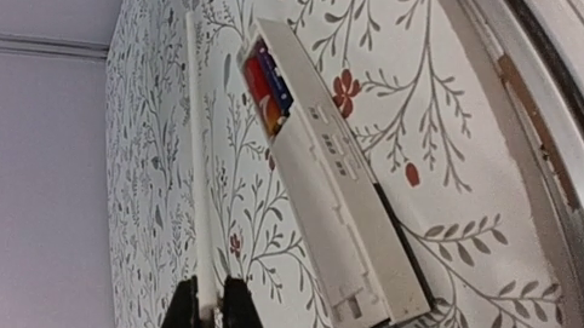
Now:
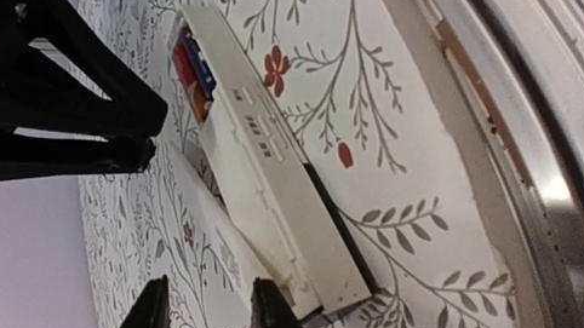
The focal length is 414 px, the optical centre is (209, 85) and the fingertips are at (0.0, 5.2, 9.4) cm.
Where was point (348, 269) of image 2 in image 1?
[411, 281]
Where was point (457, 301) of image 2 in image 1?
[511, 309]
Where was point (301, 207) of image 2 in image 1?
[372, 224]
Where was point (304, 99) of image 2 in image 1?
[374, 121]
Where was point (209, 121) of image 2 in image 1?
[281, 136]
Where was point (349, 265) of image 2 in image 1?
[412, 278]
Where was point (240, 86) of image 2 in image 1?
[316, 105]
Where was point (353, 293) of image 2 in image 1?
[416, 305]
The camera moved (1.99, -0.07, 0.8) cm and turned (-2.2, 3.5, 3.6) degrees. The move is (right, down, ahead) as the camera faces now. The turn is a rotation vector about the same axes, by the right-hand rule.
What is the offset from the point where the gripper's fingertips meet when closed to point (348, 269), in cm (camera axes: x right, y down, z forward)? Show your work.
In image 1: (411, 281)
Lens distortion: too large to triangulate
Estimated depth ≈ 10.9 cm
Right of the camera ≈ 4.1 cm
Down from the camera ≈ 5.4 cm
Offset = (right, down, depth) − fingertips = (4.1, 5.4, 10.9) − (0.0, 5.2, 9.4) = (4.1, 0.2, 1.5) cm
Between the fingers? maybe
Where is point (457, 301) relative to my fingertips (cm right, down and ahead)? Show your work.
In image 1: (511, 309)
Lens distortion: too large to triangulate
Estimated depth ≈ 8.2 cm
Right of the camera ≈ 6.2 cm
Down from the camera ≈ 5.4 cm
Offset = (right, down, depth) − fingertips = (6.2, 5.4, 8.2) − (0.0, 5.2, 9.4) = (6.2, 0.2, -1.2) cm
Between the fingers? no
